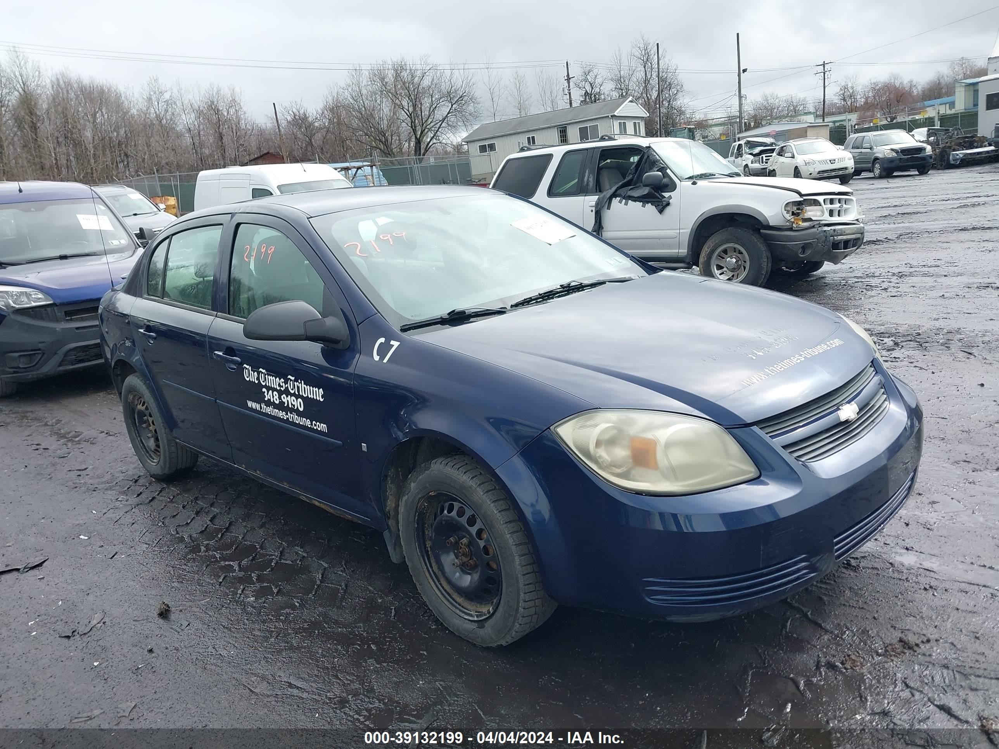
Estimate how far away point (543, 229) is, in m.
4.047
